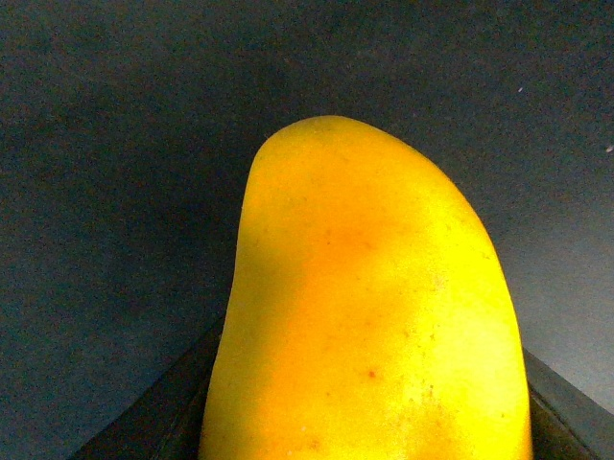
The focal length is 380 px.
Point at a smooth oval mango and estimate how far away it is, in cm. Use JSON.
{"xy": [374, 317], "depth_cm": 6.2}
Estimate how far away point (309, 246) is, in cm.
6.7
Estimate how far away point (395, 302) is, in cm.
6.3
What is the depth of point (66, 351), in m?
0.14
